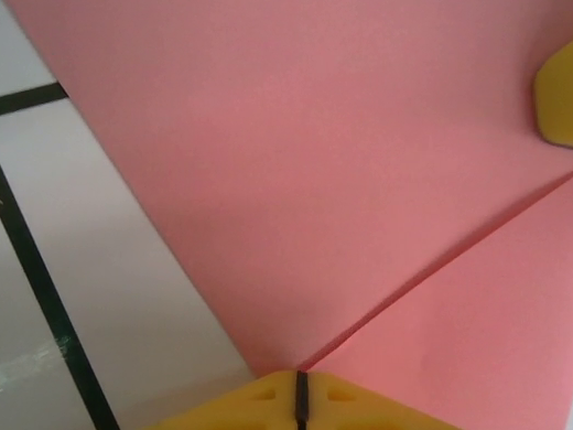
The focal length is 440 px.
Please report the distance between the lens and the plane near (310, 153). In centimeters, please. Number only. 11.1
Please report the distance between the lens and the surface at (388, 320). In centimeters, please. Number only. 11.1
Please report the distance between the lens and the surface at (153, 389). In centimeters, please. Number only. 9.1
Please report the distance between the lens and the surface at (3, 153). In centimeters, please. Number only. 8.9
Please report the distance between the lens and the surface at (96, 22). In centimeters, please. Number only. 9.9
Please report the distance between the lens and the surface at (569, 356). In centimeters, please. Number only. 12.8
